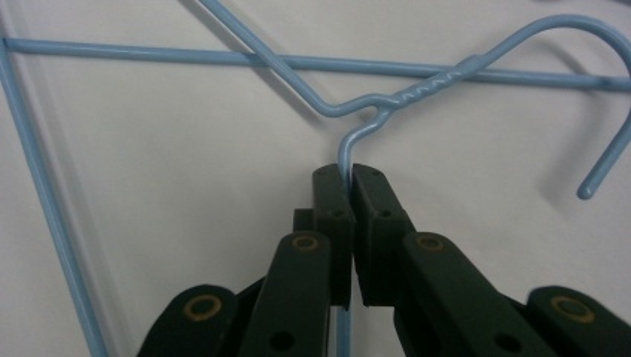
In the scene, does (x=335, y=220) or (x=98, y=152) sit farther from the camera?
(x=98, y=152)

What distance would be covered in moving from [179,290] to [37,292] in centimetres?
5.1

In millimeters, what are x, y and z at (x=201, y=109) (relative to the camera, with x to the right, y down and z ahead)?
(-42, -26, 121)

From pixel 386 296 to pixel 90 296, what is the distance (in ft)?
0.347

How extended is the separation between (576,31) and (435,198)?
0.276ft

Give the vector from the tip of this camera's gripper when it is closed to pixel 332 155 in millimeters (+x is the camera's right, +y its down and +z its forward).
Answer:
(-2, -15, 6)

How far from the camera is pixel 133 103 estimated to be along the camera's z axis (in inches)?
4.77

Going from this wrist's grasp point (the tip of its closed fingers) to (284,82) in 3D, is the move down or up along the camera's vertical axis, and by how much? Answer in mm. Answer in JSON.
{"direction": "up", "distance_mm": 42}

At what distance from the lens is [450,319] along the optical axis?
4.9cm

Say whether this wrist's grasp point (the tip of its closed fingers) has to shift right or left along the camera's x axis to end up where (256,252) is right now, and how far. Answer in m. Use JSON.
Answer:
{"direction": "left", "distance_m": 0.030}

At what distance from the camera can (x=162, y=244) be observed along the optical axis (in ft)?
0.380

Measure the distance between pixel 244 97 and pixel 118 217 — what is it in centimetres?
6.4

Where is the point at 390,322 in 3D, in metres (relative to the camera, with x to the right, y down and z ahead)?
(0.026, 0.050, 0.112)

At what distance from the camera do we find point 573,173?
116 millimetres

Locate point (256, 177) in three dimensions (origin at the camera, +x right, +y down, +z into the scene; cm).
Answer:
(-2.1, 0.0, 11.8)

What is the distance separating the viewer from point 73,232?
11.7 centimetres

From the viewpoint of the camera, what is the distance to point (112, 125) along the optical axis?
0.120 metres

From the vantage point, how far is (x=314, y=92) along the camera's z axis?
11.8 cm

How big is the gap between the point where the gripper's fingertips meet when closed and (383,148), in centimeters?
2.4

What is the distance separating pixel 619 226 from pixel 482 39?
0.083 m

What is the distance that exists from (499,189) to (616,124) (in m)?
0.050

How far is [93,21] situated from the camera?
0.124m

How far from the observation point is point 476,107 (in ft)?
0.391

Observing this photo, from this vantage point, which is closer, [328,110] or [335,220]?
[335,220]

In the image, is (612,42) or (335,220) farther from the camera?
(612,42)
